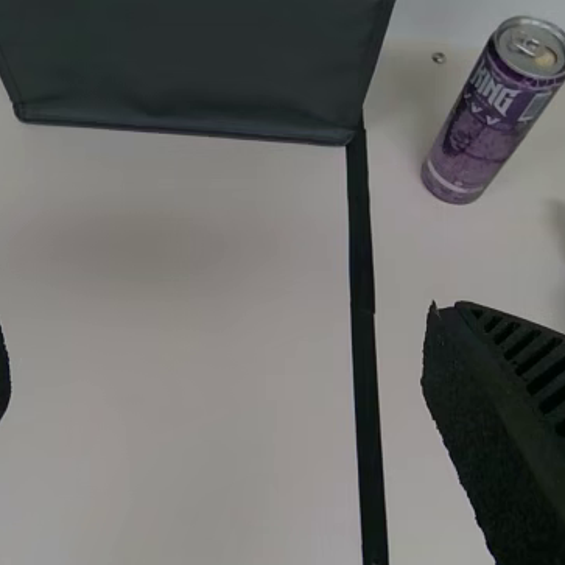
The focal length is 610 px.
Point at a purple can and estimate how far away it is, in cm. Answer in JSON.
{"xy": [526, 61], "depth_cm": 39.7}
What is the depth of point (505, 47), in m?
0.402
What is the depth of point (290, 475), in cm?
42.0
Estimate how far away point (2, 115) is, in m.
0.529
